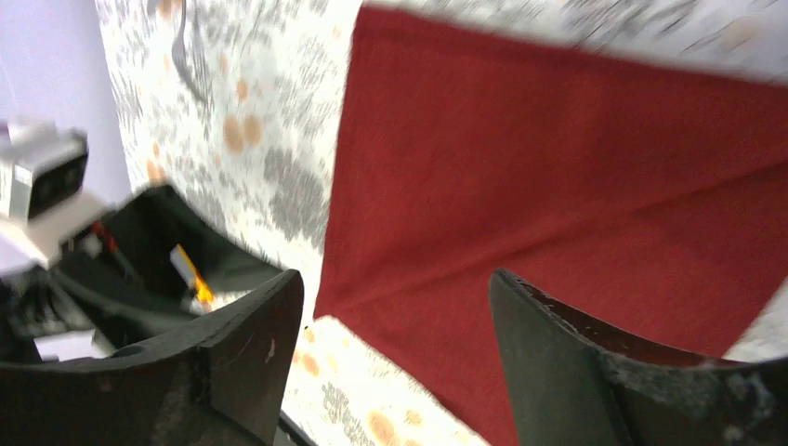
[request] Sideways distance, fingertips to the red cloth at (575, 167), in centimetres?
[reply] For the fingers to line up with the red cloth at (575, 167), the hand should shift 8.7 centimetres right.
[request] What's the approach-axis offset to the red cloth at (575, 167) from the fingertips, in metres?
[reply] Looking down the gripper's axis, the fingertips are behind the red cloth at (575, 167) by 0.065 metres.
